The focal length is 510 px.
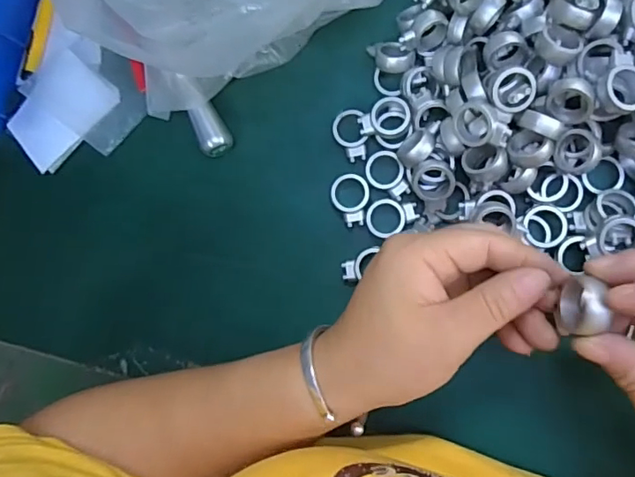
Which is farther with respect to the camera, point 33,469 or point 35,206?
point 35,206

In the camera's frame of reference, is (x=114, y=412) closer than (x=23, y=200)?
Yes

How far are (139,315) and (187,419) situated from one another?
136mm

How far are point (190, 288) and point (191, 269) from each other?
0.013 metres

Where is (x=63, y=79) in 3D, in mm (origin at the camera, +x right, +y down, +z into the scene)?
(-182, -116, 385)

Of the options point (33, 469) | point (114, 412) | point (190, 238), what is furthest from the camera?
point (190, 238)

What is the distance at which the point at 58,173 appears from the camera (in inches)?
15.36

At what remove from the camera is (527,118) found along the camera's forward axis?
0.917 ft

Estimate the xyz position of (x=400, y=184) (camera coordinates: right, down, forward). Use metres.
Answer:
(0.055, -0.036, 0.327)

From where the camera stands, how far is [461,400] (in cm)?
31.5

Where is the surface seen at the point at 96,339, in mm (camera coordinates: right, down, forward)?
(-153, 69, 383)

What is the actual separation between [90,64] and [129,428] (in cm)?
25.7

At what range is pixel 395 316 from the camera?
0.721ft

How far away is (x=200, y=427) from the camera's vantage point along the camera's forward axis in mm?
262

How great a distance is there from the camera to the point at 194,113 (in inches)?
13.95

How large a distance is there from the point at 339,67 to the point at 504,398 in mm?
244

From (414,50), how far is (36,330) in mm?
331

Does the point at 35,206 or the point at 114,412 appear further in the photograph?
the point at 35,206

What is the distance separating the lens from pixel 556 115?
0.275 meters

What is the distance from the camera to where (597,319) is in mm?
207

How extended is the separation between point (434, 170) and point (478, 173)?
2.6cm

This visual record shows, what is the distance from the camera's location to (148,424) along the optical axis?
0.883 feet

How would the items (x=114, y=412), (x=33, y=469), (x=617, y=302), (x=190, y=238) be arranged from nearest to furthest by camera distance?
1. (x=617, y=302)
2. (x=33, y=469)
3. (x=114, y=412)
4. (x=190, y=238)
